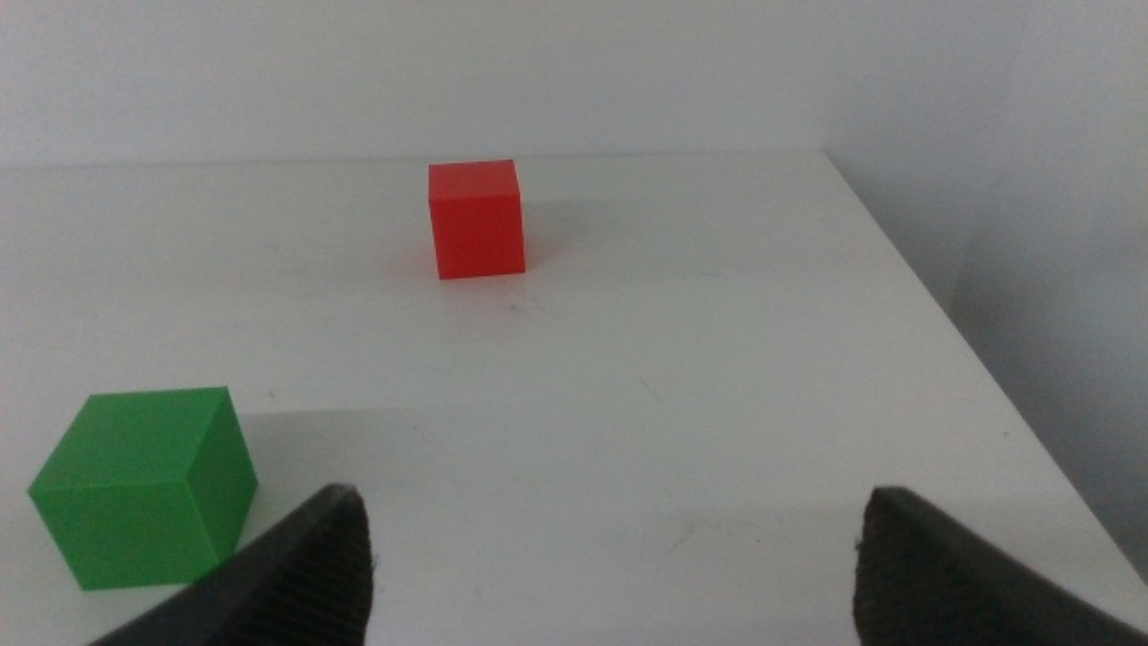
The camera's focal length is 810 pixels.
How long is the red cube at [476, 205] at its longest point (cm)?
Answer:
7.0 centimeters
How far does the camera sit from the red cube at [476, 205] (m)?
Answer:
0.456 meters
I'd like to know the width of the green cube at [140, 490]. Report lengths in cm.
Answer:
7.9 centimeters
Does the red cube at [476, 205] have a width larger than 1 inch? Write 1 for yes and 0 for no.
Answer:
1
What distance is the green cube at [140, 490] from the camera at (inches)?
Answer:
10.7 inches
